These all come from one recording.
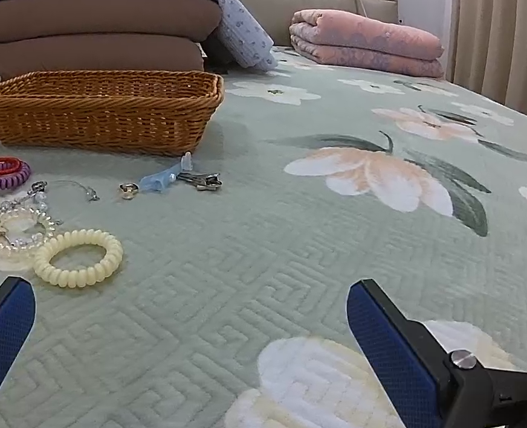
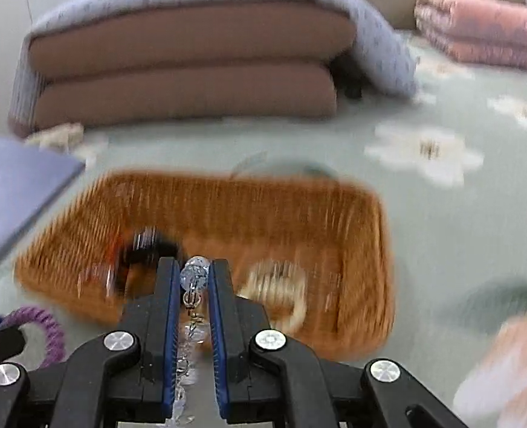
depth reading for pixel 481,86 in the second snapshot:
0.820 meters
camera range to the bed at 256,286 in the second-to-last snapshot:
0.213 meters
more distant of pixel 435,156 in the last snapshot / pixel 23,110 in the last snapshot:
Pixel 23,110 in the last snapshot
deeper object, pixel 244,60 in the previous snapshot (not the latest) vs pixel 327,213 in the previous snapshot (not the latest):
Pixel 244,60 in the previous snapshot (not the latest)
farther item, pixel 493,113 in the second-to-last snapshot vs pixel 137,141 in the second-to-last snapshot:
Pixel 493,113 in the second-to-last snapshot
